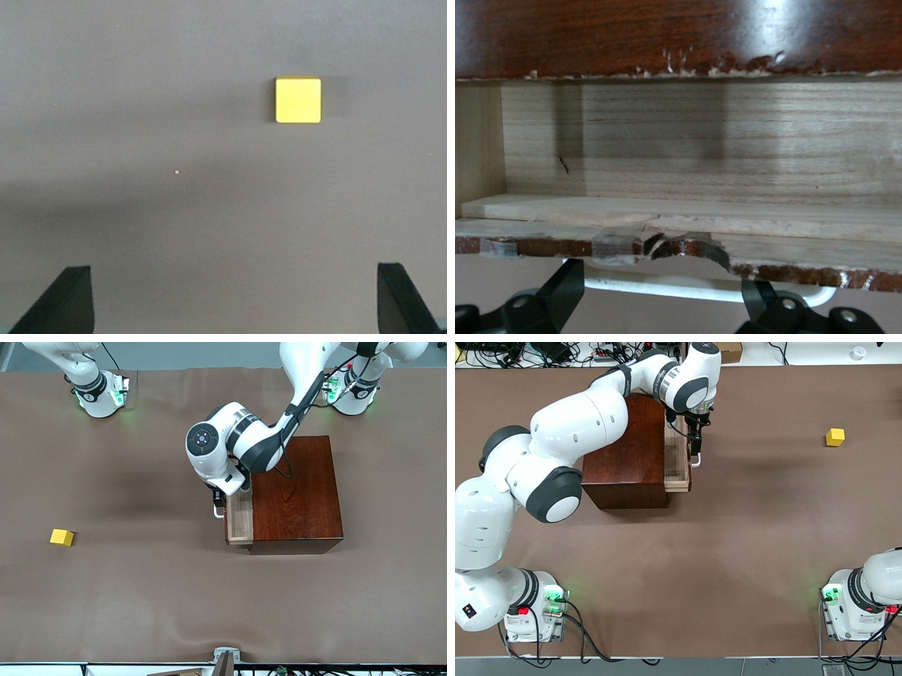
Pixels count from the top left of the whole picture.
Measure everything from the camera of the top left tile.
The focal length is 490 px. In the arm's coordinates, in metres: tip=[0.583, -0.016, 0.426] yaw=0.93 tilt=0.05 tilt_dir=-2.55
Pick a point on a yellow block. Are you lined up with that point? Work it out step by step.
Yellow block: at (297, 100)
Where the gripper would land: (270, 110)
Offset right in the image ≈ 0.032 m
Offset up in the image ≈ 0.015 m
Image right, in the arm's axes = (cos(yaw), sin(yaw)) = (cos(0.93), sin(0.93)) = (0.598, 0.802)
Image up, in the arm's axes = (-sin(yaw), cos(yaw)) = (-0.802, 0.598)
Move = offset right * image right + offset up * image up = 0.032 * (0.598, 0.802) + 0.015 * (-0.802, 0.598) = (0.007, 0.035) m
New position = tip + move = (0.583, -0.016) + (0.007, 0.035) = (0.590, 0.019) m
Length of the move = sqrt(0.007^2 + 0.035^2) = 0.036 m
Lined up (within 0.02 m)? 0.036 >= 0.02, so no
